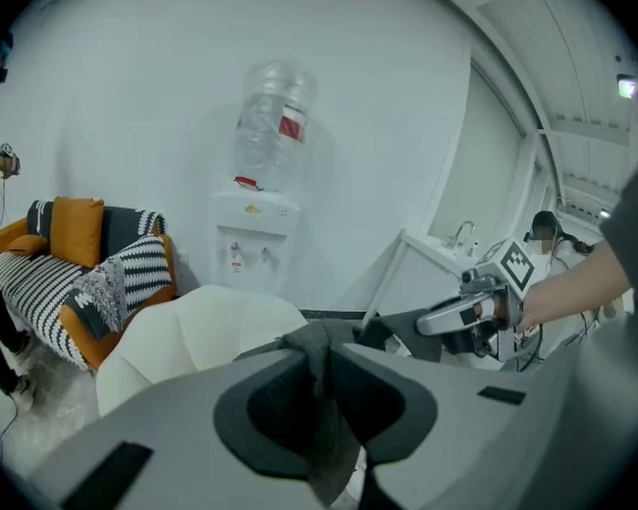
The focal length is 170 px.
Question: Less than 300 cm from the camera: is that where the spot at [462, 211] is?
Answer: Yes.

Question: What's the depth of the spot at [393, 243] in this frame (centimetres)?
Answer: It's 109.7 cm away.

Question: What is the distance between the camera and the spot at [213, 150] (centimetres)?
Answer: 65.3 cm from the camera.

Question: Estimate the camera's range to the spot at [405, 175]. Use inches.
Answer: 35.6 in, roughly.

